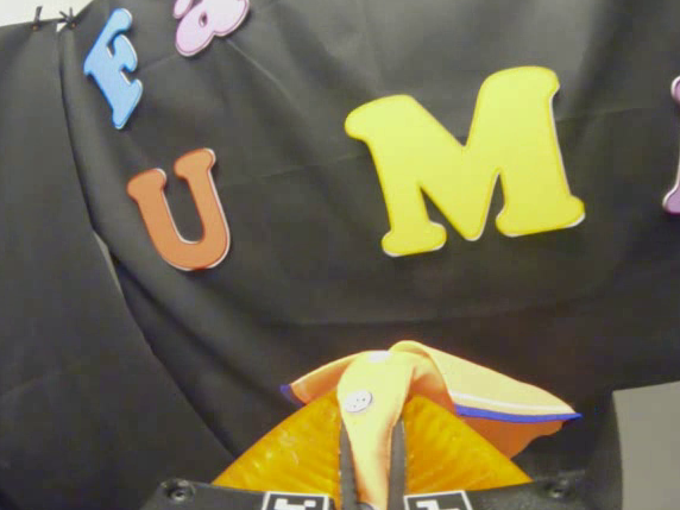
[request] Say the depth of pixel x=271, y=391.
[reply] ~97.7 centimetres
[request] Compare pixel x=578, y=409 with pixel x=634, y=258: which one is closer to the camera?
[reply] Pixel x=634, y=258
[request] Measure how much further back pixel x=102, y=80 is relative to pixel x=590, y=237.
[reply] ~20.3 centimetres
